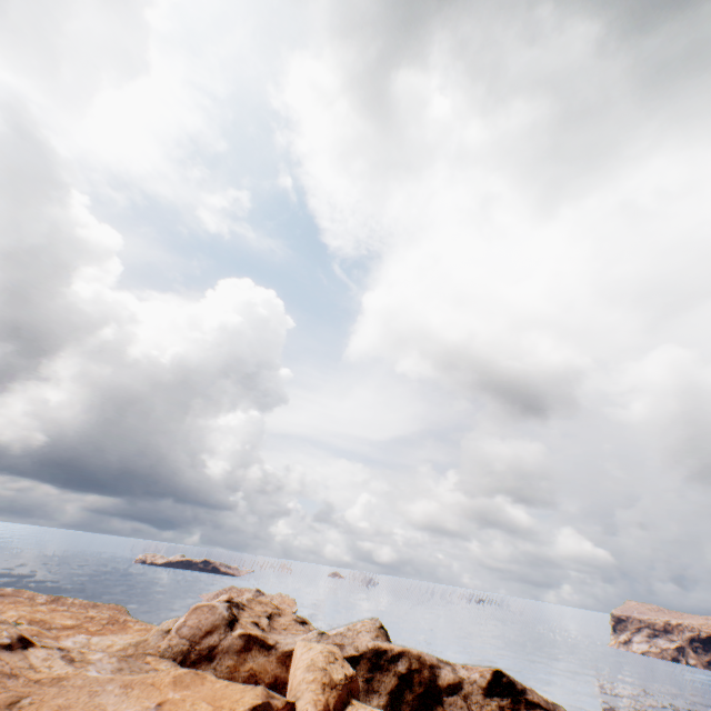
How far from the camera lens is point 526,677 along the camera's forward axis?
74.2 metres

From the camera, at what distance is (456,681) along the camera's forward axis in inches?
1383

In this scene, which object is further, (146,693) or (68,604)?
(68,604)

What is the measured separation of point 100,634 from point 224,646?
15.2 metres

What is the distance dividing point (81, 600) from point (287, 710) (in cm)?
3765

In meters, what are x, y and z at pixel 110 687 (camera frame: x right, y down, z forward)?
(-15.49, 20.97, 22.48)

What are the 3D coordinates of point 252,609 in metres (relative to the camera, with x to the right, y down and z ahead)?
(-15.04, 37.15, 52.03)

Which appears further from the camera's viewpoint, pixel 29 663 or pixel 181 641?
pixel 181 641

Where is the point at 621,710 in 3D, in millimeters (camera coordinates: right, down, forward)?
(46988, 62683, 62781)

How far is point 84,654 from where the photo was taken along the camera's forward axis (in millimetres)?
27047

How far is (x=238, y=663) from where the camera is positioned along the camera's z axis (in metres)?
34.8

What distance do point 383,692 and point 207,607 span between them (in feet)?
66.7

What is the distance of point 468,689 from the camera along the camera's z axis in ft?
114

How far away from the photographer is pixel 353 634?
40.5 meters

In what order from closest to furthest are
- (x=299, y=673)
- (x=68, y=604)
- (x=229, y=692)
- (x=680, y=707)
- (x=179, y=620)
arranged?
(x=229, y=692)
(x=299, y=673)
(x=179, y=620)
(x=68, y=604)
(x=680, y=707)

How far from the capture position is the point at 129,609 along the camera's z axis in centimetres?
7744

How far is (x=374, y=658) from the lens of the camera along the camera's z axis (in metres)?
36.2

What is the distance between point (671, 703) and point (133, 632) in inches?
4014

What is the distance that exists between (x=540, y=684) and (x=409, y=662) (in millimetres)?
57528

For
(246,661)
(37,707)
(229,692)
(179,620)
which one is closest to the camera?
(37,707)

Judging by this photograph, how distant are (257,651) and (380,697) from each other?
12.7 m

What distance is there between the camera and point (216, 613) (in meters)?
38.7

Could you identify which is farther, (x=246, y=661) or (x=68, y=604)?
(x=68, y=604)
